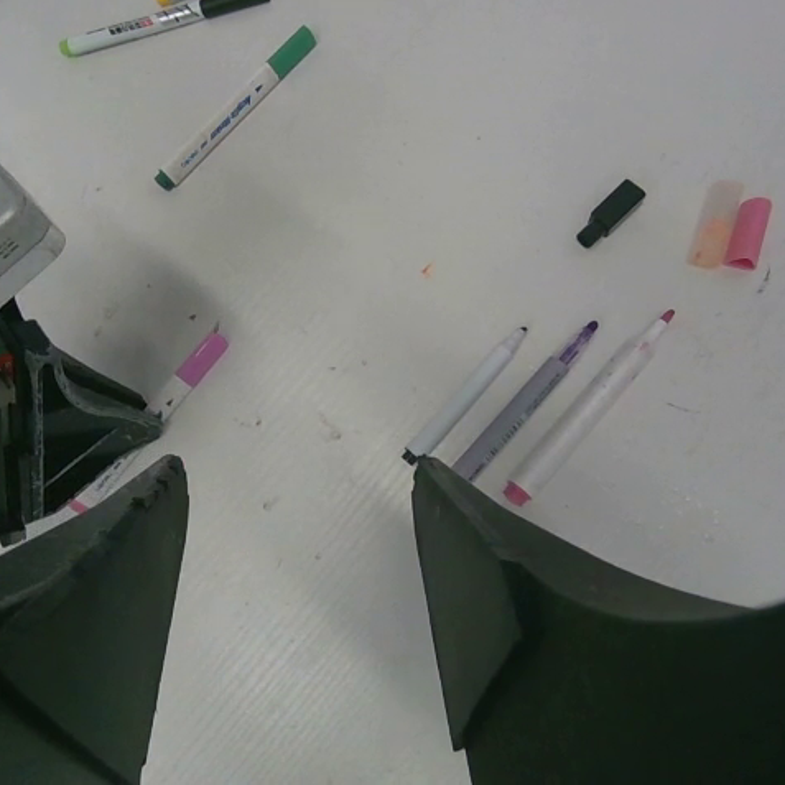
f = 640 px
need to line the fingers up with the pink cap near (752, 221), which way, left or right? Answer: It's right for the pink cap near (752, 221).
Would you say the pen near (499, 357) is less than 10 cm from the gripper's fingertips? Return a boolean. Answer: False
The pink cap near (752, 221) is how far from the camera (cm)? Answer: 28.0 cm from the camera.
